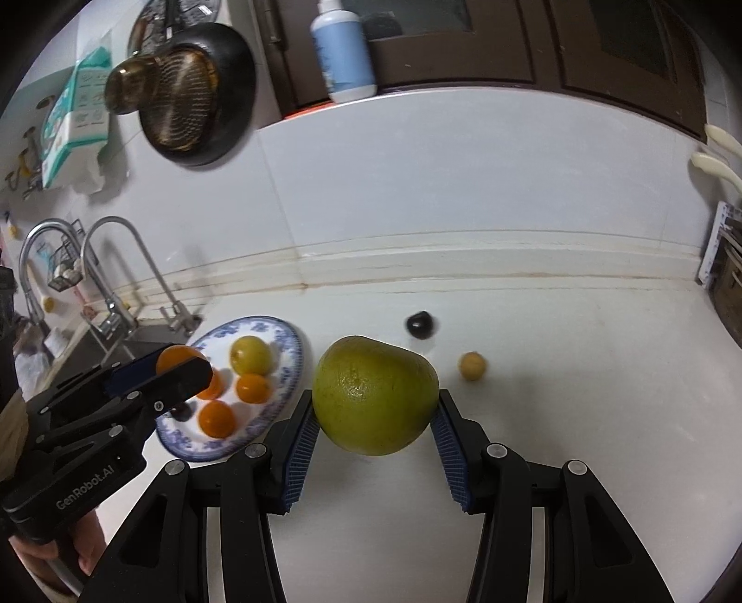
Operator: If you edit the photo so the yellow fruit at x=248, y=352 and the large green fruit at x=374, y=392 trade places, would the yellow fruit at x=248, y=352 then be on the left or right of the large green fruit at x=374, y=392?
Robot: right
Operator: Raising the minimum range of a depth filter until one of the faucet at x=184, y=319 or the yellow fruit at x=248, y=352 is dropped, which goes first?
Robot: the yellow fruit
Operator: If the robot visits the faucet first and then the large green fruit at x=374, y=392, which way does it travel between them, left or right?
Robot: right
Operator: With pixel columns counted from the left edge, is the centre column minus the faucet's column negative or positive?
Robot: positive
